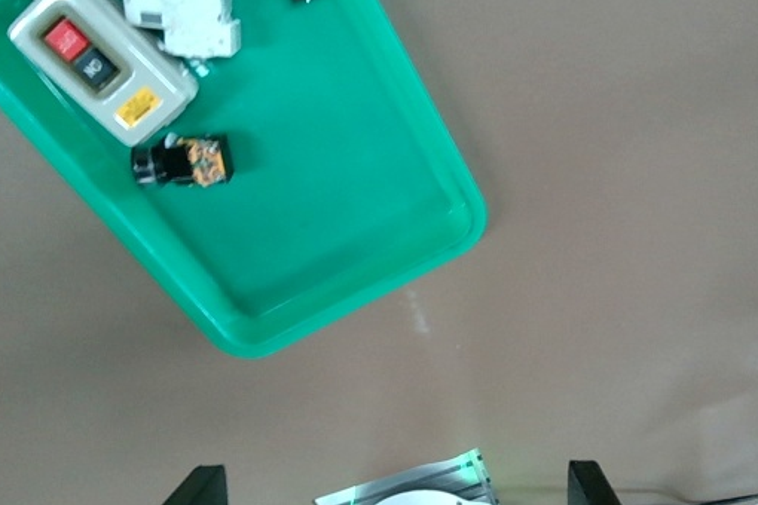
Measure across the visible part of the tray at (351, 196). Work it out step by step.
Actual size ≈ 25.9 cm
Edge pixels: (75, 186), (387, 20)
Apparent size = √((387 - 75)² + (186 - 20)²) = 353 px
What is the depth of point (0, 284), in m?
0.48
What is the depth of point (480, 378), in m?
0.59
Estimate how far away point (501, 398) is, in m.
0.61
